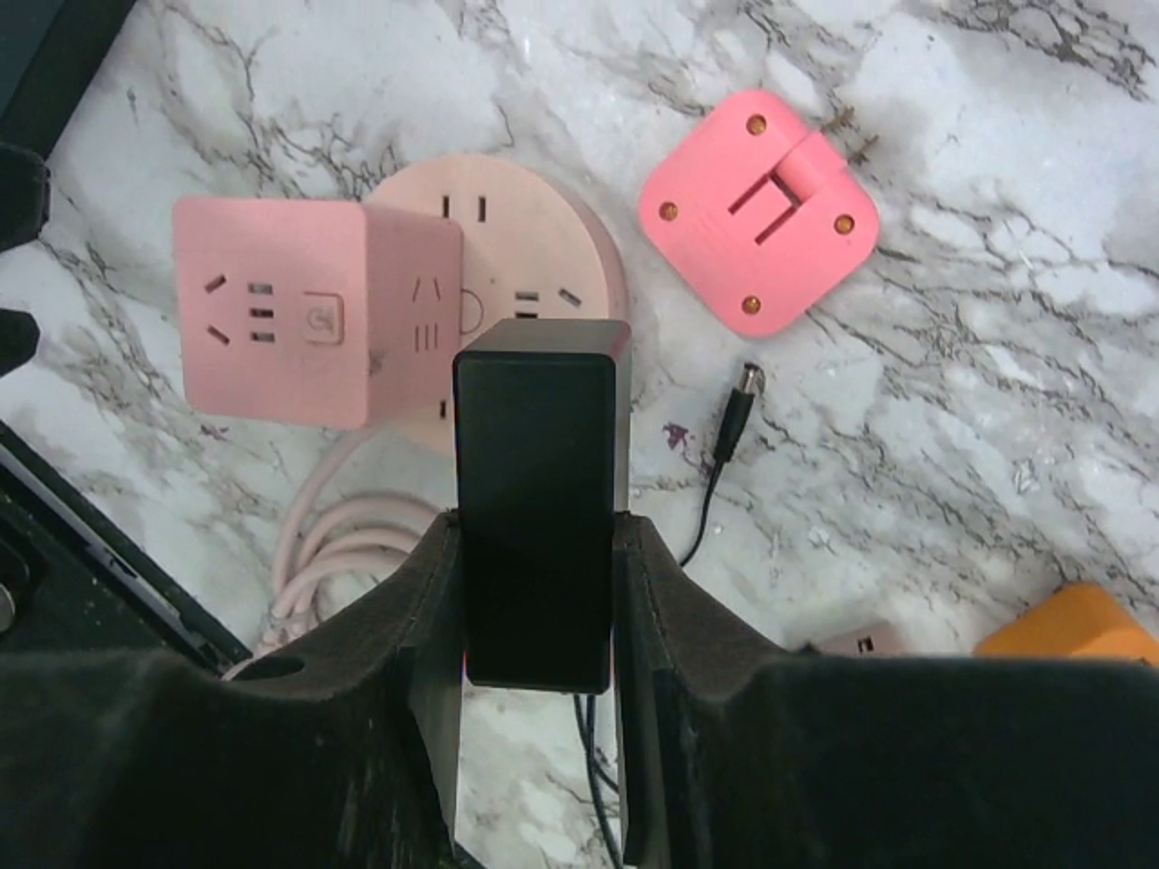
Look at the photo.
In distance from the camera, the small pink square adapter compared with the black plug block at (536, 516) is farther.
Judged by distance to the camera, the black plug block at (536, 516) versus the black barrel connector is closer.
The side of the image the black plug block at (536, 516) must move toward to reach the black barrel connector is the right.
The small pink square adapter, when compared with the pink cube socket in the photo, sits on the right.
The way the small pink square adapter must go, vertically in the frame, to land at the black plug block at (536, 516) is down.
